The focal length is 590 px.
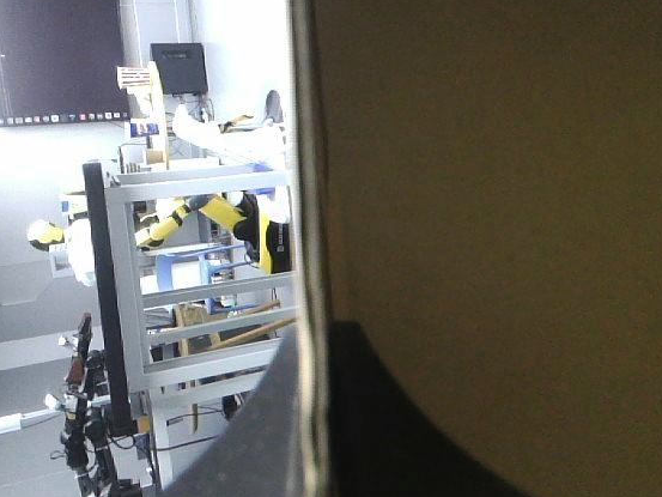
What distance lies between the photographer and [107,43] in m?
4.95

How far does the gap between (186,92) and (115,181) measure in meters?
3.88

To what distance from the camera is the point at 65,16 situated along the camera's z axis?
15.781 feet

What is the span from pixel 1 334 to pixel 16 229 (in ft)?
2.77

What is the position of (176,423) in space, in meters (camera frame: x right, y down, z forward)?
(-0.577, 0.652, 2.256)

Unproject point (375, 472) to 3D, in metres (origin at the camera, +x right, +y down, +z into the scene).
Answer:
(0.005, 0.026, 0.070)

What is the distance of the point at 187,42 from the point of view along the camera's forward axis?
536.8 cm

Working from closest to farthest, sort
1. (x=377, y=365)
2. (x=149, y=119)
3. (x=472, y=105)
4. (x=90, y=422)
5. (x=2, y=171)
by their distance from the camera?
(x=377, y=365)
(x=472, y=105)
(x=90, y=422)
(x=149, y=119)
(x=2, y=171)

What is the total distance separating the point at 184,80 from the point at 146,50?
0.41 m

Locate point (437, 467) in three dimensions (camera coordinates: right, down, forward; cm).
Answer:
(1.2, 2.5, 7.1)

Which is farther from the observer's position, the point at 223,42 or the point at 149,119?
the point at 223,42

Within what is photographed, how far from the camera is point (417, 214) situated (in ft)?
0.58

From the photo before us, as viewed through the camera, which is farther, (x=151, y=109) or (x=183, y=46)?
(x=183, y=46)

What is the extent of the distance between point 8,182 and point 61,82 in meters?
0.93

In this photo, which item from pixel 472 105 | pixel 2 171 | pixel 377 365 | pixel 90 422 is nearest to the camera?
pixel 377 365

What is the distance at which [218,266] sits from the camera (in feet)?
14.61

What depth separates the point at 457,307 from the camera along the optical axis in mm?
180

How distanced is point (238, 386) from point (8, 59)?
3.97 metres

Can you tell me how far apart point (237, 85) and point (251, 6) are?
0.65m

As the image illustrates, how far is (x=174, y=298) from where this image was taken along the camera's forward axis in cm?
271.3

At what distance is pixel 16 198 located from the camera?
184.19 inches

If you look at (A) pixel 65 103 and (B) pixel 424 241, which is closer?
(B) pixel 424 241

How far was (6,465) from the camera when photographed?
12.011ft
